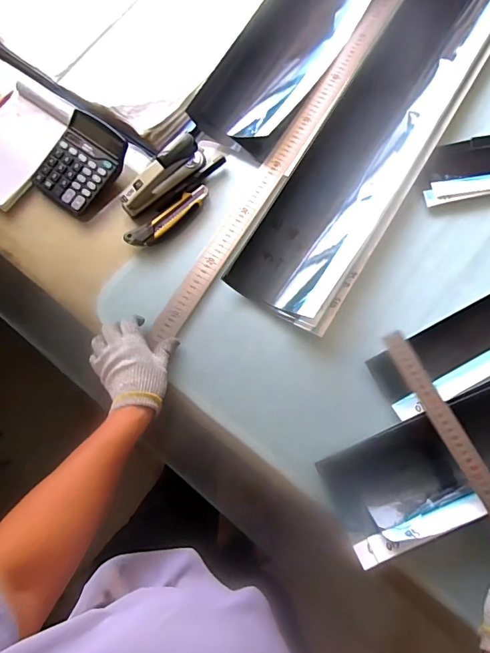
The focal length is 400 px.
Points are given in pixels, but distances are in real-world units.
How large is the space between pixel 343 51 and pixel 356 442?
659mm

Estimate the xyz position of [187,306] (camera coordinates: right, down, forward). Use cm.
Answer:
(-8.6, -3.0, 60.0)

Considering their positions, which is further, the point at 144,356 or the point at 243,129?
the point at 243,129

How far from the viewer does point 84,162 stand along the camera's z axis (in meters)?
0.645

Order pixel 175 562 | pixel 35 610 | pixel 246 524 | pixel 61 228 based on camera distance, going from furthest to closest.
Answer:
1. pixel 61 228
2. pixel 246 524
3. pixel 175 562
4. pixel 35 610

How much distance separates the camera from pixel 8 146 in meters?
0.699

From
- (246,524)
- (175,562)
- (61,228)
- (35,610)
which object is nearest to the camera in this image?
(35,610)

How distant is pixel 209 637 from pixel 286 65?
796mm

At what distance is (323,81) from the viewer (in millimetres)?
689

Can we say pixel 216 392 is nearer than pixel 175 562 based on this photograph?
No

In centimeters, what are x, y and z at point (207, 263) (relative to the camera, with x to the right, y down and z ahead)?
(-5.6, -9.6, 61.3)

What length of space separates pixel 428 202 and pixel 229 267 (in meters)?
0.327

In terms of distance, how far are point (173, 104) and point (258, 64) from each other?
161mm

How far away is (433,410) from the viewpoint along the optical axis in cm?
51.1

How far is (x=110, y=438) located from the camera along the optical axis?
0.458 m

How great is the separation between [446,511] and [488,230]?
42.2 cm

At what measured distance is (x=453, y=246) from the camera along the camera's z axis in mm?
626

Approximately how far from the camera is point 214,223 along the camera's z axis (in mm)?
639

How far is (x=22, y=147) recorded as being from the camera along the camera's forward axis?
0.716 m

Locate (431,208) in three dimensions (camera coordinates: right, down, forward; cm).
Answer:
(29.2, -18.4, 62.9)

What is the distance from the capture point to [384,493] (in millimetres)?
519

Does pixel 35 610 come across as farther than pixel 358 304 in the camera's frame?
No

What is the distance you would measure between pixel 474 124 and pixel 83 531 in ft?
2.609
